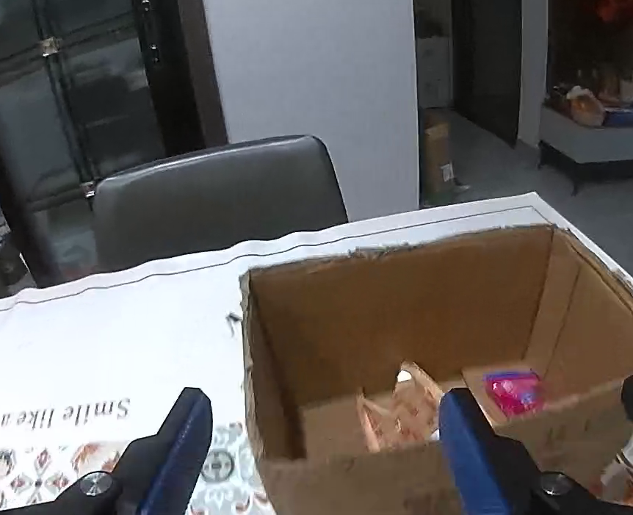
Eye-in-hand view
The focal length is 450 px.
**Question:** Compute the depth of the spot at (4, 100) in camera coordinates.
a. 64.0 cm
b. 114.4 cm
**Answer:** b

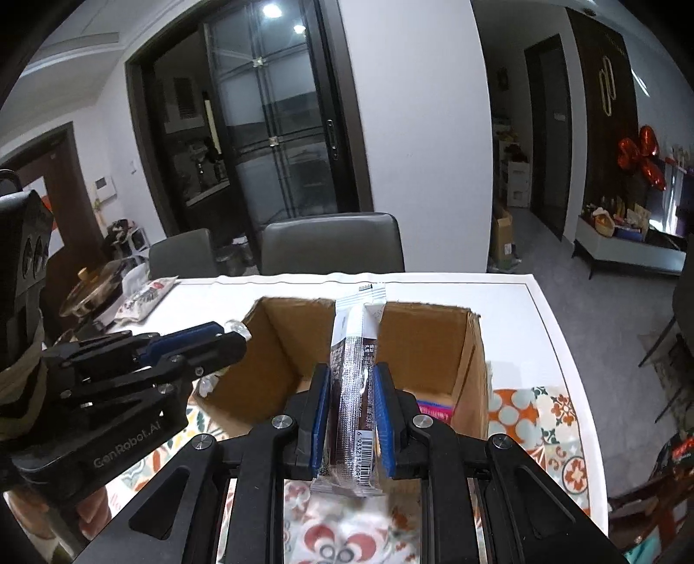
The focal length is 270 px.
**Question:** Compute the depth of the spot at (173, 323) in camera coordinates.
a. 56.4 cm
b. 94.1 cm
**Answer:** a

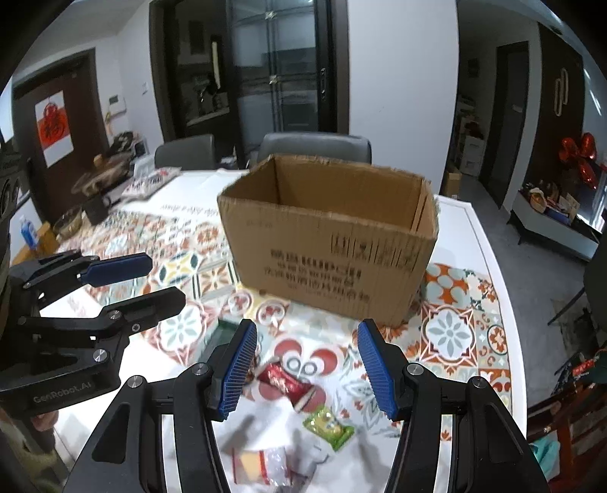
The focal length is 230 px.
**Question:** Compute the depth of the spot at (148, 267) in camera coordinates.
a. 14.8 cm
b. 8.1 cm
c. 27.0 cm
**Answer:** a

